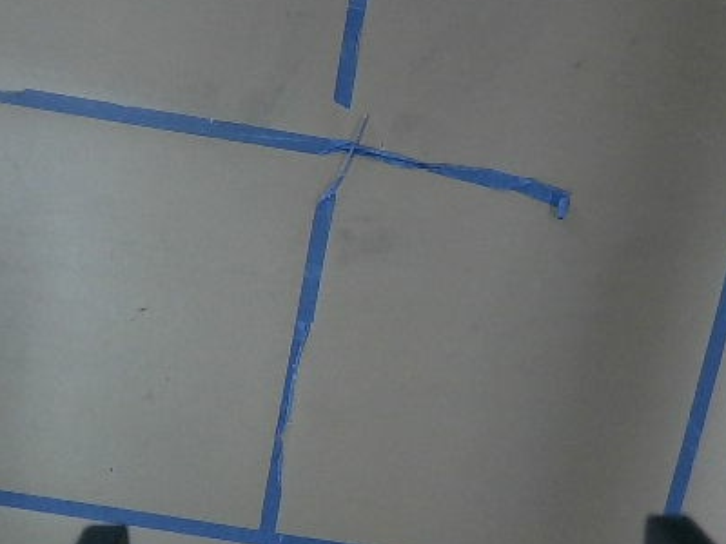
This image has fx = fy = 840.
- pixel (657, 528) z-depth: 14.6cm
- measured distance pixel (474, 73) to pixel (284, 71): 10.4cm
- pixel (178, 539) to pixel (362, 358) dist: 15.8cm
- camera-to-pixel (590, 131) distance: 47.2cm
